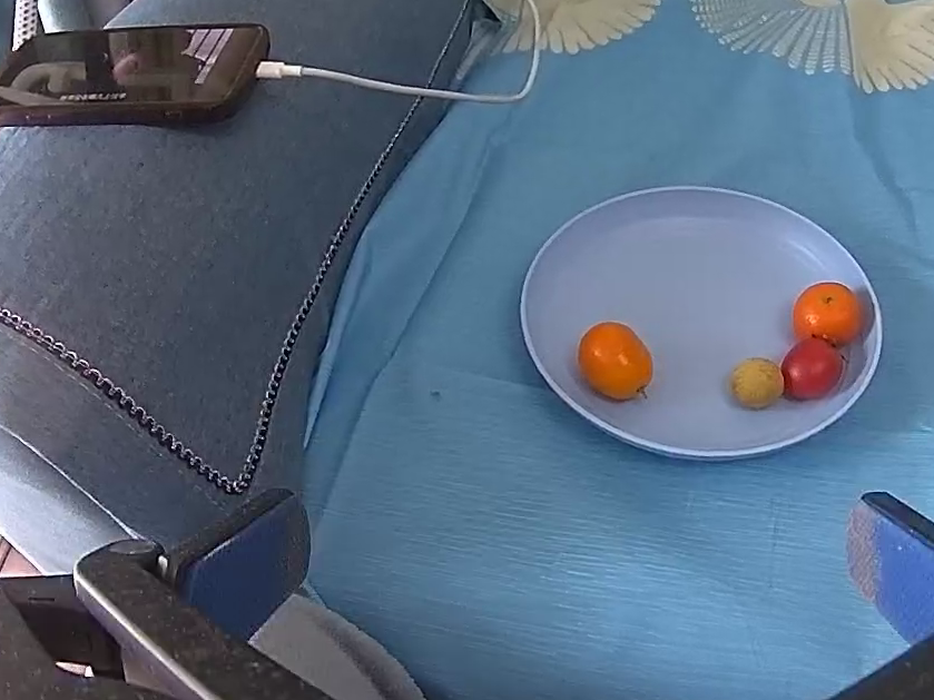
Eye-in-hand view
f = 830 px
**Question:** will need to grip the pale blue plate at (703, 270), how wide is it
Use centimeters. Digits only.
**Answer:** 19.9

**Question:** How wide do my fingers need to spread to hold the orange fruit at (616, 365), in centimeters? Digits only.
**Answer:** 4.1

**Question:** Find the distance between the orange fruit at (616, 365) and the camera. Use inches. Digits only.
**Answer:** 16.4

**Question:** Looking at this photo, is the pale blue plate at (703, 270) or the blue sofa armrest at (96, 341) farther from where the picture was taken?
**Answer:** pale blue plate

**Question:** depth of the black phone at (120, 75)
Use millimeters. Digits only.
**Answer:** 367

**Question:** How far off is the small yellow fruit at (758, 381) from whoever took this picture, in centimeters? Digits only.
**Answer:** 41.4

